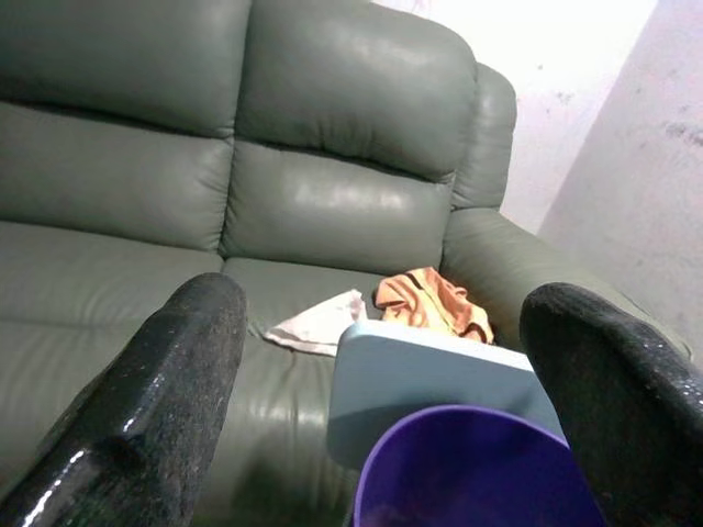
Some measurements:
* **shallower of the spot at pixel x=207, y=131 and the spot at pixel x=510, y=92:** spot at pixel x=207, y=131
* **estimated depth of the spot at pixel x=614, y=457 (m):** 0.072
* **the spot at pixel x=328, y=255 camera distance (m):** 0.968
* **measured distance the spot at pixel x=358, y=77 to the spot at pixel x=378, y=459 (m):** 0.757
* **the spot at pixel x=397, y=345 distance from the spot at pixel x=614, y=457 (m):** 0.397
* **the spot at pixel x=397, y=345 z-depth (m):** 0.465
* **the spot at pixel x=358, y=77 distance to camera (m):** 0.910
